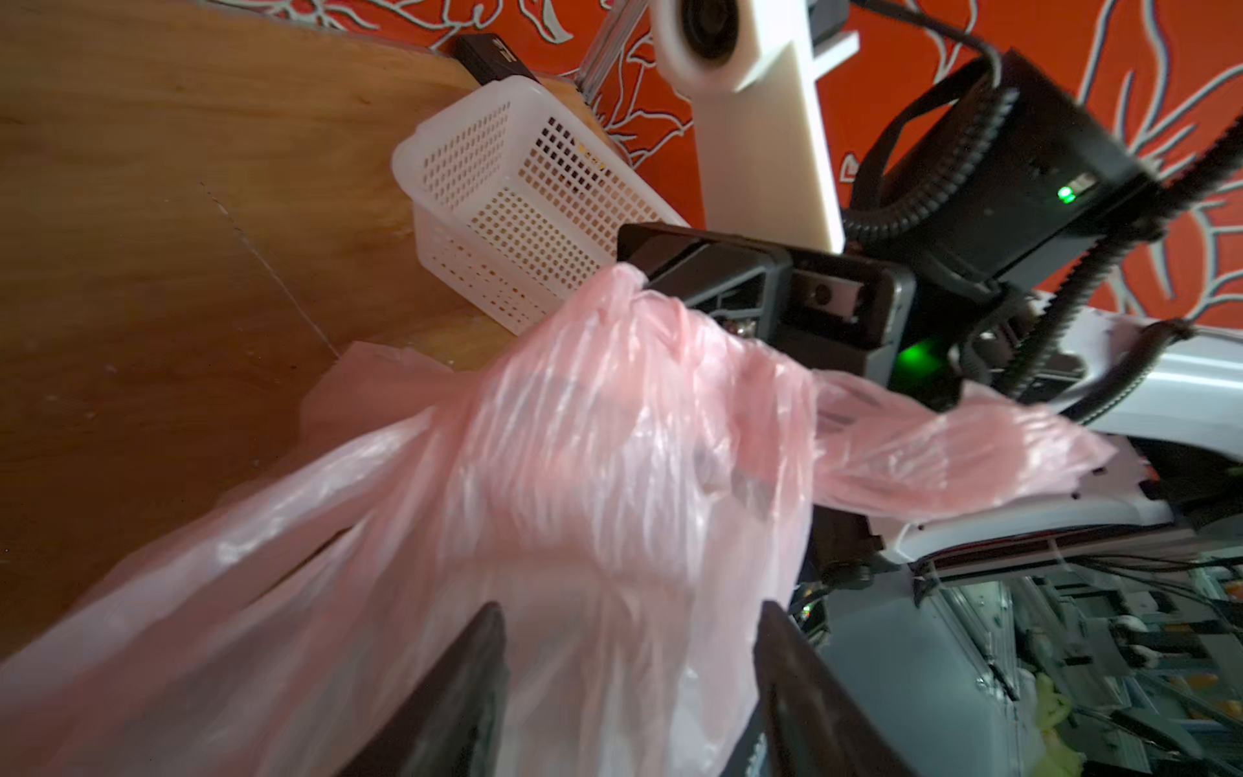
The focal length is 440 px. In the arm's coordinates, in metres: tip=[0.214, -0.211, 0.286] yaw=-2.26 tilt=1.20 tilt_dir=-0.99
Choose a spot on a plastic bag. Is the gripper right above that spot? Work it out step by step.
Plastic bag: pixel (593, 484)
Going straight down, the gripper lands at: (371, 684)
Error right in the picture ≈ -0.016 m, after correcting for the viewing angle (in raw pixels, the point is right of the landing spot)
Error up in the picture ≈ 0.023 m
Picture right, in the arm's axes = (cos(yaw), sin(yaw)) = (cos(-2.26), sin(-2.26)) = (-0.636, -0.772)
Picture up, in the arm's axes = (-sin(yaw), cos(yaw)) = (0.772, -0.636)
Move = error right · picture right + error up · picture up = -0.016 · (-0.636, -0.772) + 0.023 · (0.772, -0.636) = (0.028, -0.002) m
Goal = tip + move = (0.214, -0.211) + (0.028, -0.002) = (0.242, -0.213) m
Length of the move = √(0.028² + (-0.002)²) = 0.028 m
Lined up (within 0.02 m)? 0.028 ≥ 0.02, so no
